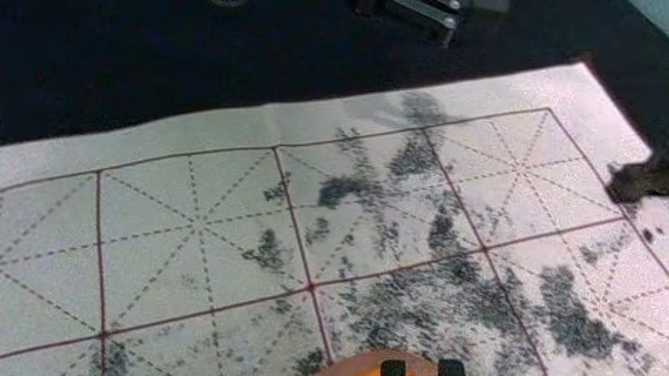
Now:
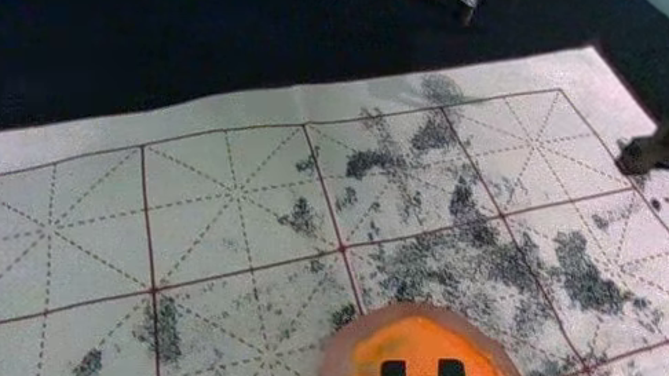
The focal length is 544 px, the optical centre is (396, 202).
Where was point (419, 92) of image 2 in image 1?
[399, 112]
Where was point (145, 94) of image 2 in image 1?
[104, 113]
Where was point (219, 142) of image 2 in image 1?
[182, 167]
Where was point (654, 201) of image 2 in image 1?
[646, 232]
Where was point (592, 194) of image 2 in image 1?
[581, 225]
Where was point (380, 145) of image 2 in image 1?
[356, 170]
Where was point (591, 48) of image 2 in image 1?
[581, 64]
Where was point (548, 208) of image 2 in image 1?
[534, 240]
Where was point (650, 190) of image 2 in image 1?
[642, 220]
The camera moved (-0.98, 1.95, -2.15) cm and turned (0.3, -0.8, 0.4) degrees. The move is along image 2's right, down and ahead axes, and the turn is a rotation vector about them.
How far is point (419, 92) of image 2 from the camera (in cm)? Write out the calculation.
Match in image 1: (399, 112)
Lens distortion: small
Without the rotation = (399, 112) rotated by (-0.3, 0.8, -0.4) degrees = (406, 115)
Shift in y = 115 − 92 = 23 px
Pixels from centre = 115 − 202 = -87 px
Depth = (focal length × move down − pixels from centre × move ahead) / shift = (544 × 1.95 − (-87) × (-2.15)) / 23 = (1060.8 − 187.05) / 23 = 873.75 / 23 = 38.0 cm
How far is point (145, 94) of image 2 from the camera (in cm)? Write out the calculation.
Match in image 1: (104, 113)
Lens distortion: small
Without the rotation = (104, 113) rotated by (-0.3, 0.8, -0.4) degrees = (113, 119)
Shift in x = 113 − 145 = -32 px
Pixels from centre = 113 − 396 = -283 px
Depth = (focal length × move right − pixels from centre × move ahead) / shift = (544 × (-0.98) − (-283) × (-2.15)) / (-32) = (-533.12 − 608.45) / (-32) = -1141.57 / (-32) = 35.7 cm
